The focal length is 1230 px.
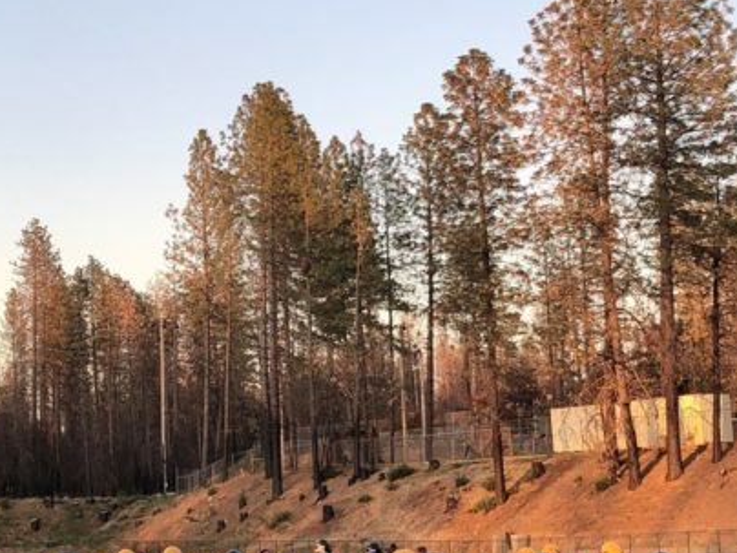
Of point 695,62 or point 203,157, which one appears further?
point 203,157

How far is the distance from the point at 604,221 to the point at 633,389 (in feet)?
25.6

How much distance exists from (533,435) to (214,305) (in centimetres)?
2220

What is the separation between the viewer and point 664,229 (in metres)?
52.3

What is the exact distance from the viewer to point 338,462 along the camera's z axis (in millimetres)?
72385

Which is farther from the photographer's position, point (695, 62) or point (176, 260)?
point (176, 260)

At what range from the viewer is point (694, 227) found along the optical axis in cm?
5250

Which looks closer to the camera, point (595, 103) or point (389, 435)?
point (595, 103)

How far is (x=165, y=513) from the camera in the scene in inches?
2812

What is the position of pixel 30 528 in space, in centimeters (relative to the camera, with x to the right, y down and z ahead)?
(-1955, 1459, 6929)

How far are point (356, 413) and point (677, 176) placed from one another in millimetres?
28464

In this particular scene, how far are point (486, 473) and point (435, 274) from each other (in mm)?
13417

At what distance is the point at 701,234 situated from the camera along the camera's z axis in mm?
52335

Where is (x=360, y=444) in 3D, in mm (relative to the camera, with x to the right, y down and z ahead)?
(-571, 9372, 69247)

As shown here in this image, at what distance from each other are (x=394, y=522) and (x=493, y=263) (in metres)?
13.5

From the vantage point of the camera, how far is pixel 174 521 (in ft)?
227

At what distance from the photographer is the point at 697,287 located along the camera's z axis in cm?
5476

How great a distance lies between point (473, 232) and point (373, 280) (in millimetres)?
15961

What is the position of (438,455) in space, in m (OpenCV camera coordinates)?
(3.61, 9.58, 66.99)

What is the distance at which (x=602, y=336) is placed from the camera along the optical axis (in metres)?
52.5

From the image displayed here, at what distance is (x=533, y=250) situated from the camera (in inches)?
2146
